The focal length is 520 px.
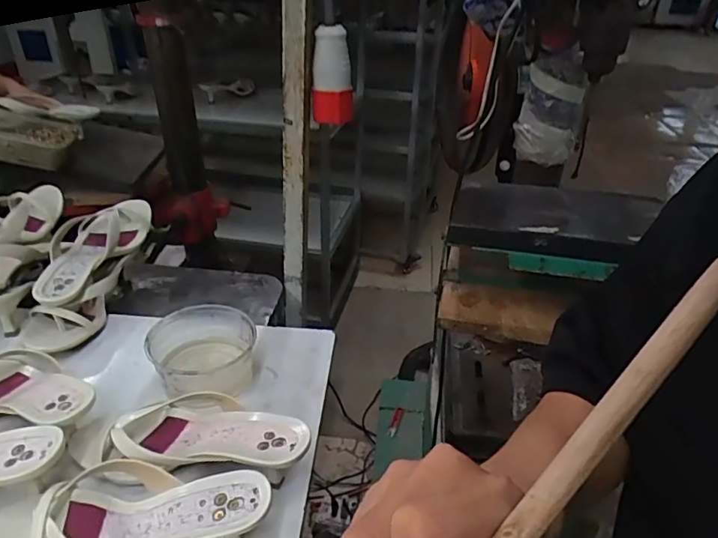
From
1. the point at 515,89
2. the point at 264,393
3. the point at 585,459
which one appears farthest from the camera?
the point at 515,89

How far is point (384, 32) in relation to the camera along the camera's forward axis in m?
2.245

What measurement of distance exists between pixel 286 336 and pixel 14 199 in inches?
18.80

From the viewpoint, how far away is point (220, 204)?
110.6 cm

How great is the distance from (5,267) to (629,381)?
761 mm

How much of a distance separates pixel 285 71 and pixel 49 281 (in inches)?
15.56

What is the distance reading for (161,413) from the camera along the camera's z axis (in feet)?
1.739

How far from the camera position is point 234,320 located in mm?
631

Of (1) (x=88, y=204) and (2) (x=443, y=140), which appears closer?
(1) (x=88, y=204)

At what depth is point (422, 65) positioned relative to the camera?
6.270 ft

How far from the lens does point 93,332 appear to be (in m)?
0.656

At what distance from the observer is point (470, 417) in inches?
34.68

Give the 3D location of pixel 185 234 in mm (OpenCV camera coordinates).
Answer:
(-379, -76, 1129)

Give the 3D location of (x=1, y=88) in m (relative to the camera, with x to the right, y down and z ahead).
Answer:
(-0.781, -0.396, 1.128)

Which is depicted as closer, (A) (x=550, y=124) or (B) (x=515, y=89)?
(A) (x=550, y=124)

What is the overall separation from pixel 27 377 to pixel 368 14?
199.5 centimetres

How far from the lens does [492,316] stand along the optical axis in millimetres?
609

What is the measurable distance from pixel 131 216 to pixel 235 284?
0.183m

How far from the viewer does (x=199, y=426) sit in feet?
1.715

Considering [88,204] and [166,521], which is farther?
[88,204]

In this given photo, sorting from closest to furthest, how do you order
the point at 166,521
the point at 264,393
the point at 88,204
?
the point at 166,521 → the point at 264,393 → the point at 88,204

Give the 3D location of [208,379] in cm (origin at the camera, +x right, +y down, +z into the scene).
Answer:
(-15.7, 11.6, 54.1)

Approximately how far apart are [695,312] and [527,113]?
0.758 metres
